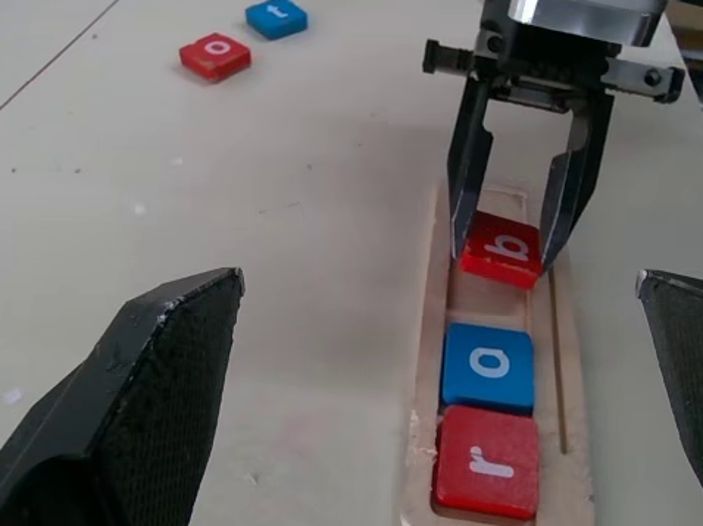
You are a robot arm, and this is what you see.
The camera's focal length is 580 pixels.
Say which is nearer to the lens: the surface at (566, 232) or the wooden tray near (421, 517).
The wooden tray near (421, 517)
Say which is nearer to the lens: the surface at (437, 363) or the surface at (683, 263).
The surface at (437, 363)
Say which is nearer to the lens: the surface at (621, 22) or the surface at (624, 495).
The surface at (621, 22)
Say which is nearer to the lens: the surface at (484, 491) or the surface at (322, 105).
The surface at (484, 491)
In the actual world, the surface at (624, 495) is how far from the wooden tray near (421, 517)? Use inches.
2.6 inches
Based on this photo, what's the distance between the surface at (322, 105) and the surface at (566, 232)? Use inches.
6.1 inches
